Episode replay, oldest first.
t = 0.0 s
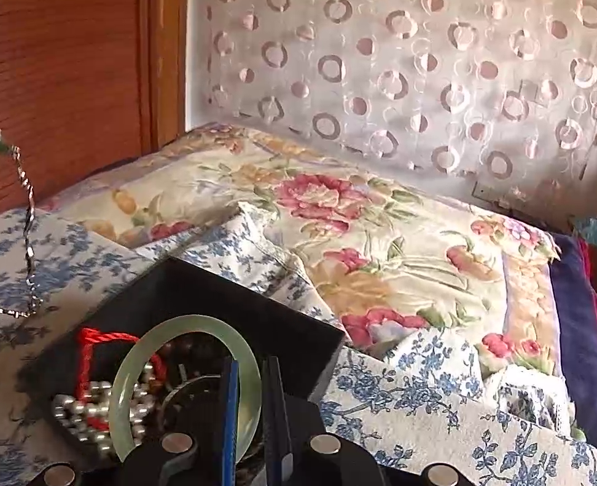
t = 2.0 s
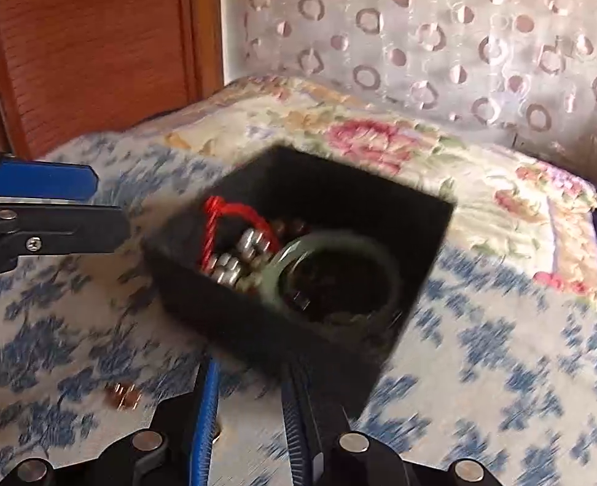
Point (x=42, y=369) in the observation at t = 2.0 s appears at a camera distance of 17.0 centimeters.
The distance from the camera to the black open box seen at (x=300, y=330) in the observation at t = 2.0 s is 14.3 centimeters.
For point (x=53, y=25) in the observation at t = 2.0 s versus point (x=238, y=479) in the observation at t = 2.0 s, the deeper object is point (x=53, y=25) in the observation at t = 2.0 s.
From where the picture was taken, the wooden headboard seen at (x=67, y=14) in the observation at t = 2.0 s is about 71.0 centimeters away.
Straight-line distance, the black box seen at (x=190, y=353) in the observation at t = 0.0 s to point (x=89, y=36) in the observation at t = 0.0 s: 107.6 centimeters.
